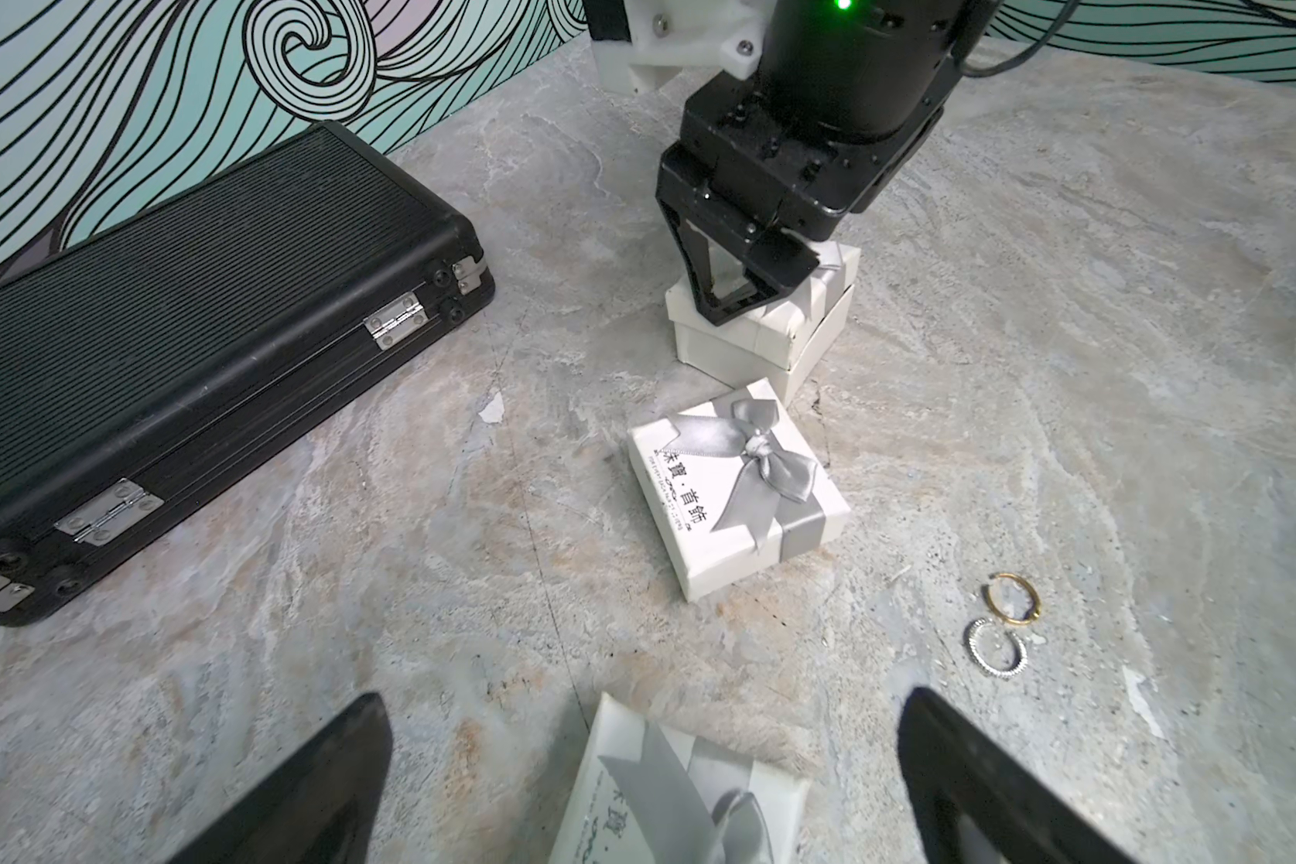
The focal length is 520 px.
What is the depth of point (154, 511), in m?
0.27
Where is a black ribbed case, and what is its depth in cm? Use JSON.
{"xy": [114, 382], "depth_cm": 26.9}
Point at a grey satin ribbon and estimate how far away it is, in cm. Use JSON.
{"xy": [697, 814], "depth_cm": 16.1}
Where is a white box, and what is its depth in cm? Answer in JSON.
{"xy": [661, 781], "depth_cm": 16.7}
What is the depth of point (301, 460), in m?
0.31
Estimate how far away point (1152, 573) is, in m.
0.22
